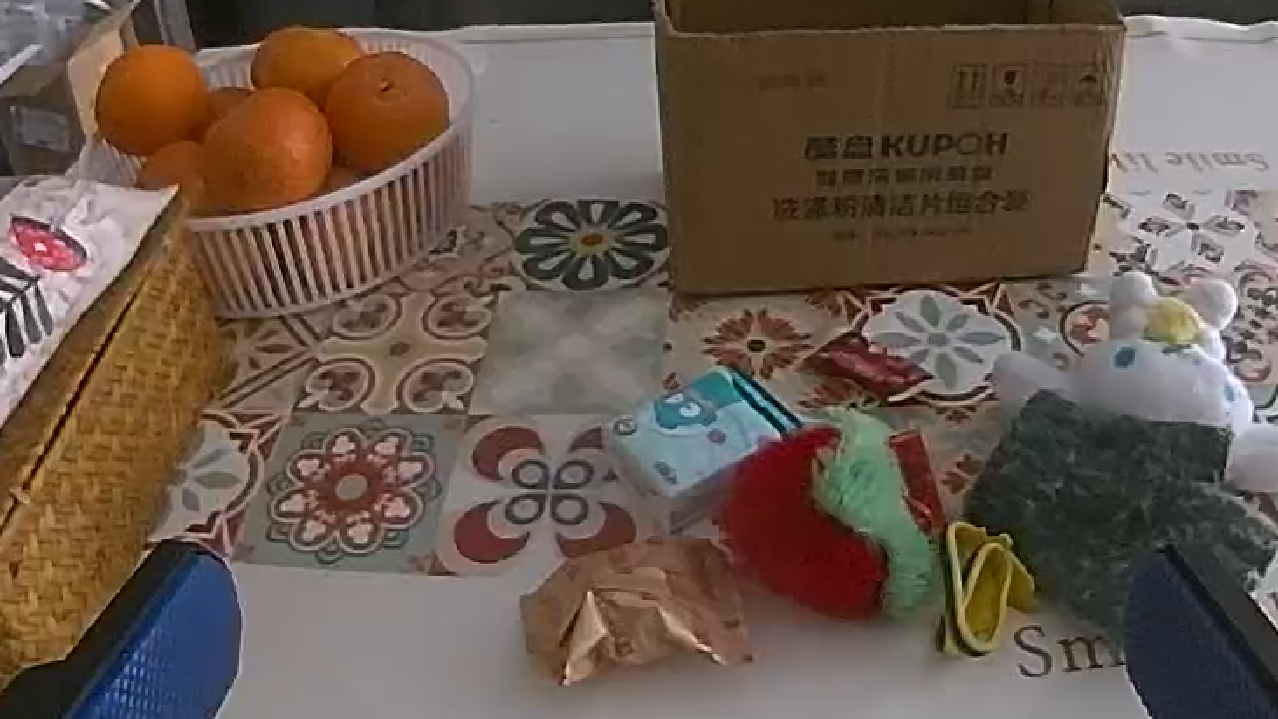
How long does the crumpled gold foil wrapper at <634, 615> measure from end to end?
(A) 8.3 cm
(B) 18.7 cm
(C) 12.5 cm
A
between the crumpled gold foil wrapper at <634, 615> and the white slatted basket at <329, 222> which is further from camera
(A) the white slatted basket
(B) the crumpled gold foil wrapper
A
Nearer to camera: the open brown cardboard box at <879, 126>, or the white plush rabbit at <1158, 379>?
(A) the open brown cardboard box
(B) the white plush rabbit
B
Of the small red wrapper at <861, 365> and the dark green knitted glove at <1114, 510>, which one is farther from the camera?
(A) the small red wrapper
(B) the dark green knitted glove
A
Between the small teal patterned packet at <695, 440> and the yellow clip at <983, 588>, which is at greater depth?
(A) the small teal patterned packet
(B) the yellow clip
A
